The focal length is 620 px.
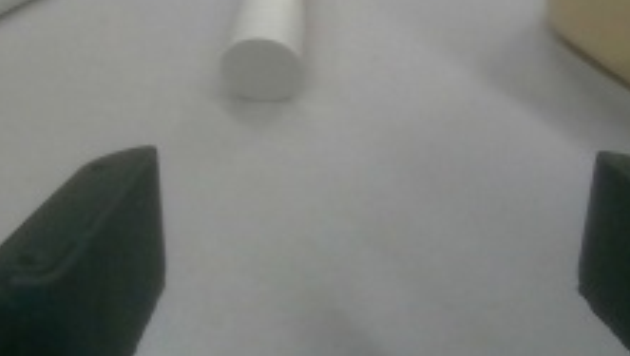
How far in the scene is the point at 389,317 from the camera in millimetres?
162

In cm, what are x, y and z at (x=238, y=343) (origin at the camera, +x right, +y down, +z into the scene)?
(-1.9, 4.1, 15.9)

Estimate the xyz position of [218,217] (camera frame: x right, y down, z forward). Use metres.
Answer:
(-0.028, 0.011, 0.182)

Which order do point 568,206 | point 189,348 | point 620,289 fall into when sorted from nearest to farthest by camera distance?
point 620,289 → point 189,348 → point 568,206

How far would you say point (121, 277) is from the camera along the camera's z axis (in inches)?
3.21

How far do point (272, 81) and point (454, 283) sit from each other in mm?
85

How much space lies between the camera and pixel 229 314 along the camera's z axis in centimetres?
16.3

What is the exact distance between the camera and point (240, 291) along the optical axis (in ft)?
0.550

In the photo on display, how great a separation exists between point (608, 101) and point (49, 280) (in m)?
0.195

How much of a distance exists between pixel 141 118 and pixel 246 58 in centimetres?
4.2

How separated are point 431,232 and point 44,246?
0.125m

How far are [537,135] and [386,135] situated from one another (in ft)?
0.160

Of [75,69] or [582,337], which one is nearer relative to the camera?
[582,337]

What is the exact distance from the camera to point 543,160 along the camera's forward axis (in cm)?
19.3

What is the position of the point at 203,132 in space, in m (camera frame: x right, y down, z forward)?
(-0.036, -0.015, 0.202)

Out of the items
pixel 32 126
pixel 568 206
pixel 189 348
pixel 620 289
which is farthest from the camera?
pixel 32 126

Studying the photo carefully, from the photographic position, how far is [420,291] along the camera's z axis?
0.166 meters

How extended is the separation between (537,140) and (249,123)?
0.093 meters

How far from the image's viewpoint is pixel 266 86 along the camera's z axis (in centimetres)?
20.3

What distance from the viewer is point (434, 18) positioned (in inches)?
9.19

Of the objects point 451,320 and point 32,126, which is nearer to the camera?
point 451,320

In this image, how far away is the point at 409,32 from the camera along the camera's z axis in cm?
22.8

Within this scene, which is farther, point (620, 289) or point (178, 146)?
point (178, 146)
